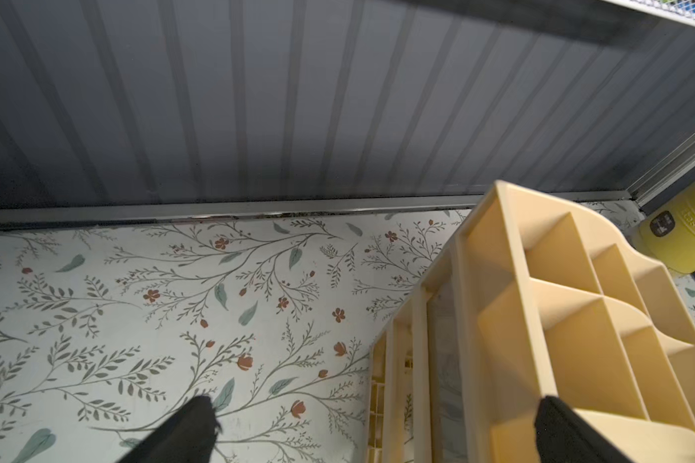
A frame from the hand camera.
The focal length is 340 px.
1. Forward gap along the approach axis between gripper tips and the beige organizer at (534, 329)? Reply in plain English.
In the gripper's forward direction, the gap from the tips to the beige organizer at (534, 329) measures 44 mm.
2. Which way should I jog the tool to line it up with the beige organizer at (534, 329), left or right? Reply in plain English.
With respect to the fingers, the beige organizer at (534, 329) is located on the right.
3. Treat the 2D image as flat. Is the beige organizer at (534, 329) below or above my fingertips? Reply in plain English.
In the 2D image, the beige organizer at (534, 329) is above the fingertips.
